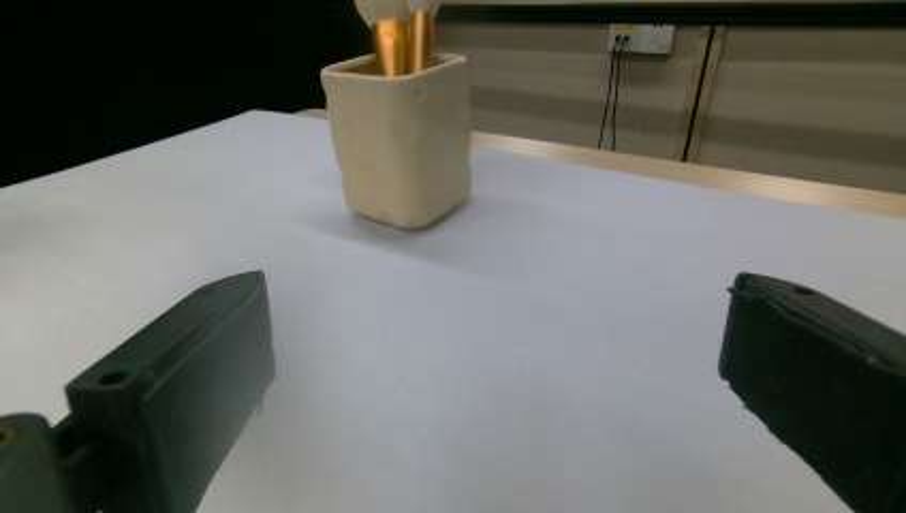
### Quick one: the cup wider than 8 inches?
No.

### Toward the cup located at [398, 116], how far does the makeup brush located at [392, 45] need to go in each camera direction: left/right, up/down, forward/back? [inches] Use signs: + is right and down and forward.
0.4, 2.5, -1.7

